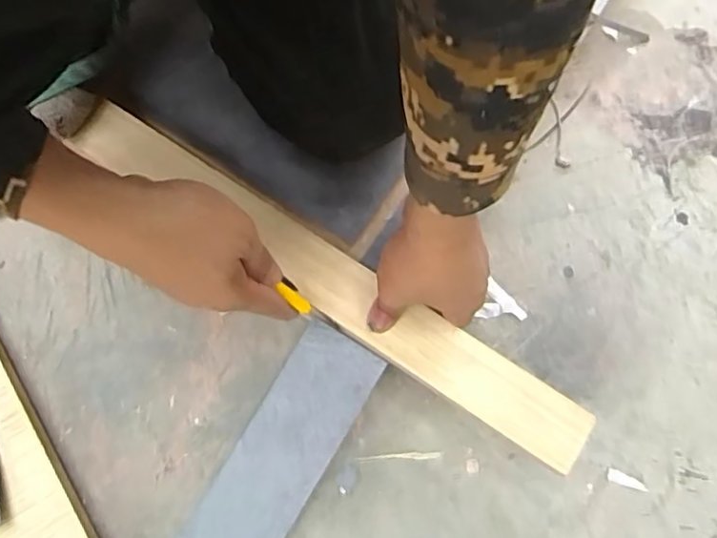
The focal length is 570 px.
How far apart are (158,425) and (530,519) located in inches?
12.35

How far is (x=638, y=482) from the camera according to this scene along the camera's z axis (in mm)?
485

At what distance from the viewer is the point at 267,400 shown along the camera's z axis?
18.63 inches

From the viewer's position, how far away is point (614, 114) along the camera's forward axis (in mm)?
601

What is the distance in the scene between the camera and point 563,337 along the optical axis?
0.525m

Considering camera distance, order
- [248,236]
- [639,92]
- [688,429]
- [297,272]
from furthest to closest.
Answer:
[639,92]
[688,429]
[297,272]
[248,236]

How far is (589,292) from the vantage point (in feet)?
1.771

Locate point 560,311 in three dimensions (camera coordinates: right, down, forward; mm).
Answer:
(181, 38, 532)

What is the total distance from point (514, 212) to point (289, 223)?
0.727ft

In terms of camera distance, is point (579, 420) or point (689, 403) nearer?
point (579, 420)

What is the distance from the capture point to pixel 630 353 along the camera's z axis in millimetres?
522

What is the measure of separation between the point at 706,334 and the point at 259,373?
396mm

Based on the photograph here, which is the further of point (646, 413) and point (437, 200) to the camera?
point (646, 413)

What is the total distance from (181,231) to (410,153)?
0.557 feet

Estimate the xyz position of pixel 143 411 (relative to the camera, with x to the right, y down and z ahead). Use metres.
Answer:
(-0.182, 0.121, 0.473)

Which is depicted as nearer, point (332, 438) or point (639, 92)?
point (332, 438)

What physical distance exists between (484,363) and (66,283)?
0.366m

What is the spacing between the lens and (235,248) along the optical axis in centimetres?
40.6

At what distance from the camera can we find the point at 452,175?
1.064 feet

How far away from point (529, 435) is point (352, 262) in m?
0.184

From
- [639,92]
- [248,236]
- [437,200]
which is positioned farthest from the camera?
[639,92]

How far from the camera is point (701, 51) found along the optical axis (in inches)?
25.26

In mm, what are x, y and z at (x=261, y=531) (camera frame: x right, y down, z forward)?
(-77, 208, 449)
